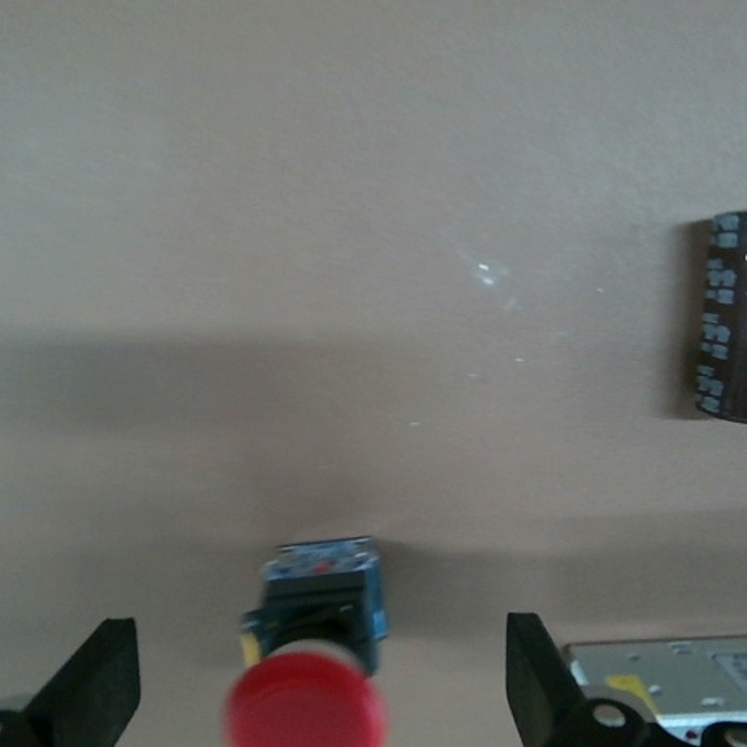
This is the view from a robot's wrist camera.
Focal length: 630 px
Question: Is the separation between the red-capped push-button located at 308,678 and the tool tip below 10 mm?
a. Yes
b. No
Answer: b. No

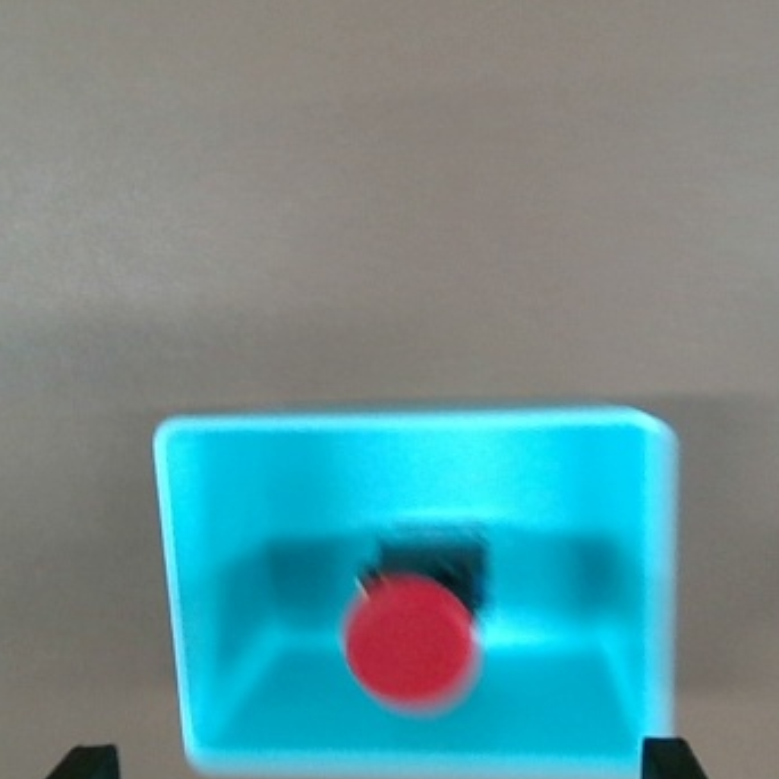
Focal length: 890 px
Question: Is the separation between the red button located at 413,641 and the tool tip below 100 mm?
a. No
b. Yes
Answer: b. Yes

